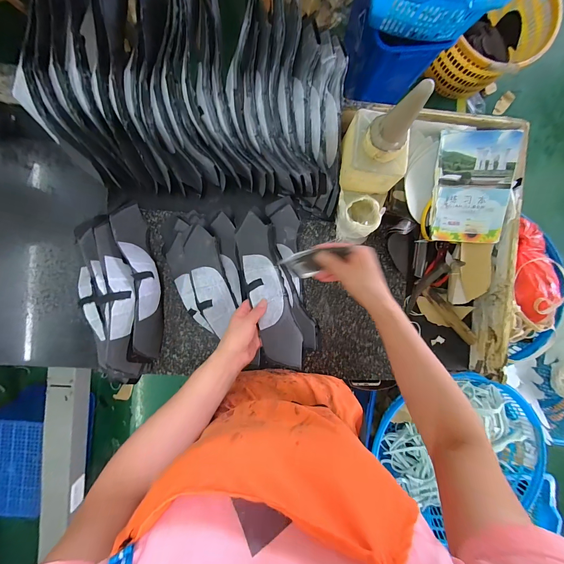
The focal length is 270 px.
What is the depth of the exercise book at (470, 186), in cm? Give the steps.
Endpoints: (476, 129), (476, 243)
Real size ≈ 22.7 cm
Size in the image = 243 − 129 = 114 px
Distance from the camera = focal length × real size ÷ size in the image = 270 × 22.7 ÷ 114 = 53.8 cm
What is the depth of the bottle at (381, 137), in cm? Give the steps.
Endpoints: (421, 80), (382, 194)
Real size ≈ 20.5 cm
Size in the image = √((421 − 382)² + (194 − 80)²) = 120 px
Distance from the camera = focal length × real size ÷ size in the image = 270 × 20.5 ÷ 120 = 46.1 cm
